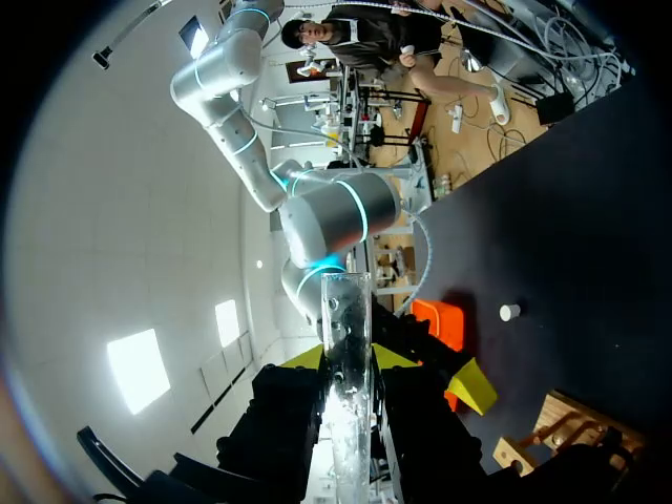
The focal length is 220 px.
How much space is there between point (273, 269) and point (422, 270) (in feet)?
16.240

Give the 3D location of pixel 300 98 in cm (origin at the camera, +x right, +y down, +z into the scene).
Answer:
(-104.3, -372.5, 394.8)

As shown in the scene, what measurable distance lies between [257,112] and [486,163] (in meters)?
4.813

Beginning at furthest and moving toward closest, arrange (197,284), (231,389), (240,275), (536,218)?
(240,275)
(231,389)
(197,284)
(536,218)

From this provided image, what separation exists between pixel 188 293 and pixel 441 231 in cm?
252.2

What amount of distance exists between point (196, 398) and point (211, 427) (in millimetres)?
470

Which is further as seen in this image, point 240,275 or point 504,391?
point 240,275

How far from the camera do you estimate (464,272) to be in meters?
0.393

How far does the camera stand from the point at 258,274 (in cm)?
418.4

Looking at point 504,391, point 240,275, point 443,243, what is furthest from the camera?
point 240,275

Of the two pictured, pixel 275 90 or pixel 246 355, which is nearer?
pixel 246 355

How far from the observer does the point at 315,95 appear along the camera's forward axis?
384.0 centimetres

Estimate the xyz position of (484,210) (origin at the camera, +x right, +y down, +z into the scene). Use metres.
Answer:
(0.228, -0.087, 0.312)

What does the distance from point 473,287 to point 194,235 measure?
9.113 ft

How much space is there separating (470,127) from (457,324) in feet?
4.846

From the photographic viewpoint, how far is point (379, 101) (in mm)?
2644

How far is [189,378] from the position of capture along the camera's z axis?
1673 mm

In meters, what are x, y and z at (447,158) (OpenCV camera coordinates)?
(0.844, -0.880, 1.584)

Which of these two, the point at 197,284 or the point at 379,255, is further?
the point at 379,255

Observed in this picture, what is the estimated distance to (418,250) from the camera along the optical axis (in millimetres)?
643

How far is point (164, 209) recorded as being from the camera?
161.2 cm

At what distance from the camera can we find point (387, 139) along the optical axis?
9.855 feet

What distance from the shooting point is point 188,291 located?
78.85 inches
